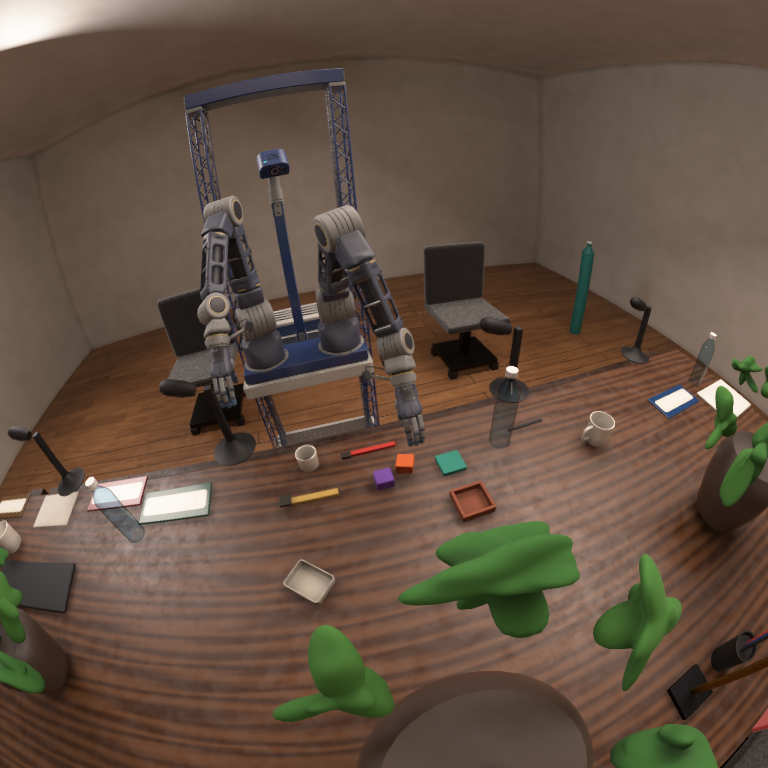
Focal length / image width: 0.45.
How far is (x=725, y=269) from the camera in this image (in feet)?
6.609

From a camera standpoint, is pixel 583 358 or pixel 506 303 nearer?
pixel 583 358

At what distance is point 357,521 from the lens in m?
0.843

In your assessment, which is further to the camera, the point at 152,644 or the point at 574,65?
the point at 574,65

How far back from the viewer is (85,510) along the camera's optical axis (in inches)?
33.03

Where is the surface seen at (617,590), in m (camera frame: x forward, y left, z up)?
(0.582, -0.550, -0.486)

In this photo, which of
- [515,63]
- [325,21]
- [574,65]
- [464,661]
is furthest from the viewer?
[515,63]

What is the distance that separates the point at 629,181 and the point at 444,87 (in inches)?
102.09

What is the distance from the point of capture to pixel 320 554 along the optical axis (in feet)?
2.516

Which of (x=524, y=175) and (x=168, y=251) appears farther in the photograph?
(x=524, y=175)

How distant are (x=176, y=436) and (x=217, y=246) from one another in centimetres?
202.1

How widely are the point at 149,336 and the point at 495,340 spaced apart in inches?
169.96

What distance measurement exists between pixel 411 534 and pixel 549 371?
2.278 m

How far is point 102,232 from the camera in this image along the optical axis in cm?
314.7

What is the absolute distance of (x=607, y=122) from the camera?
2699 millimetres

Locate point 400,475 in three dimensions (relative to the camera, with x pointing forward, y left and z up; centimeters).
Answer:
(95.9, -4.7, -26.0)

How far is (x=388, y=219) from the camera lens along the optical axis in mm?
4216

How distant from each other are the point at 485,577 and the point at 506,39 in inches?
172.58

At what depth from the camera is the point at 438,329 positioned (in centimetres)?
331.4

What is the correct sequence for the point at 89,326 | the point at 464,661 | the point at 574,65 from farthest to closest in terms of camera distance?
the point at 89,326, the point at 574,65, the point at 464,661

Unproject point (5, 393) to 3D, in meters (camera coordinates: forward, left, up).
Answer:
(2.052, 3.967, -0.100)

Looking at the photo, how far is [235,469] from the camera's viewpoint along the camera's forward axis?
3.305ft

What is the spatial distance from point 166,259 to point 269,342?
3.842 meters
